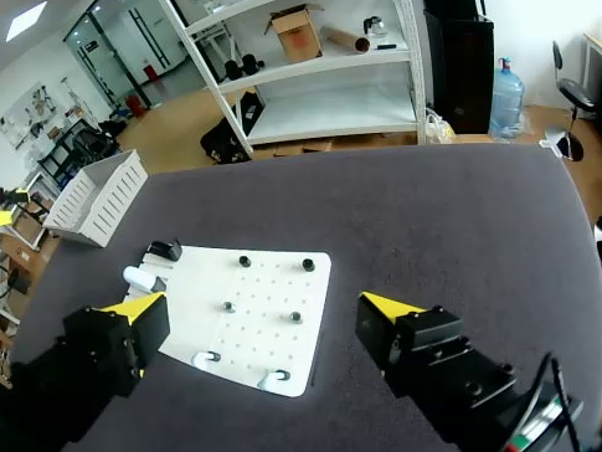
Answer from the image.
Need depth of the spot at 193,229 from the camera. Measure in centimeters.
39.7 centimeters, roughly.
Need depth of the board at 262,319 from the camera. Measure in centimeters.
26.9 centimeters, roughly.
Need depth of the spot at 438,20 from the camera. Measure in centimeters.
84.2 centimeters, roughly.
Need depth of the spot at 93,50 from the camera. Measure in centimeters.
245.9 centimeters, roughly.
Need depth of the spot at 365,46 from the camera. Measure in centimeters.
101.6 centimeters, roughly.
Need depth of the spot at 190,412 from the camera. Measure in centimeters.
22.0 centimeters, roughly.
